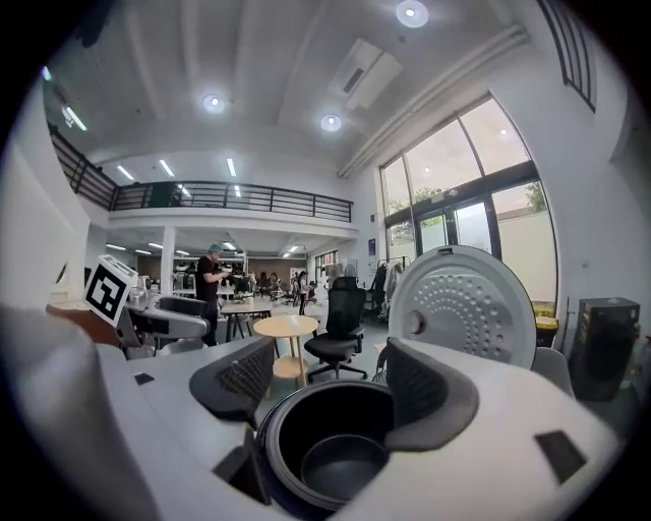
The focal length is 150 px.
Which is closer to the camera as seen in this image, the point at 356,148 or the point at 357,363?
the point at 357,363

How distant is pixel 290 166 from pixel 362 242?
4031 millimetres

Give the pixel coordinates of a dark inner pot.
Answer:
(341, 463)

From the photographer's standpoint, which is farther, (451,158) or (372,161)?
(372,161)

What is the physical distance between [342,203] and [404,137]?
10.619ft

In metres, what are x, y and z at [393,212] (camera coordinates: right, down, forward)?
(2.208, -1.666, 4.740)

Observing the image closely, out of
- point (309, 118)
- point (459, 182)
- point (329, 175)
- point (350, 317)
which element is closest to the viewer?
point (350, 317)

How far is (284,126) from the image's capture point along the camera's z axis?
4384 mm

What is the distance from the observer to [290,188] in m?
5.267

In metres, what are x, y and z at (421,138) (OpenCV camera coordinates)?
(2.792, -3.621, 3.384)

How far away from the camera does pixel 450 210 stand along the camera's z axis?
297.0 cm

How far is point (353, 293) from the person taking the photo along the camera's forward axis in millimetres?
2113

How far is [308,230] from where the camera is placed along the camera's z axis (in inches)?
200.81

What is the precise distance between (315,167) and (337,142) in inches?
50.67

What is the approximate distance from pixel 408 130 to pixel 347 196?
11.027 feet

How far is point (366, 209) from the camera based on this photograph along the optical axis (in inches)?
213.31

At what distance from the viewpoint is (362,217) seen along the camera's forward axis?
5.635 meters

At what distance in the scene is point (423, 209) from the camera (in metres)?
3.599
